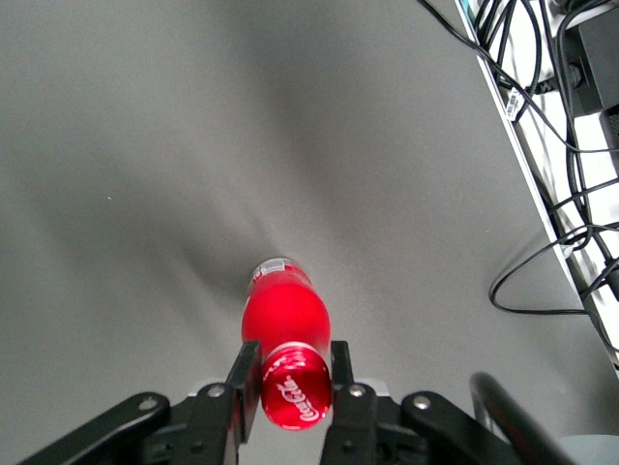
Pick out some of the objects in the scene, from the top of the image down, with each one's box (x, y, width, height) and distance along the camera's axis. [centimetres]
1. black cable: [417, 0, 202, 153], 32.6 cm
2. black cable: [514, 0, 29, 124], 34.3 cm
3. black cable: [493, 0, 23, 81], 34.0 cm
4. black power adapter: [564, 8, 55, 109], 33.7 cm

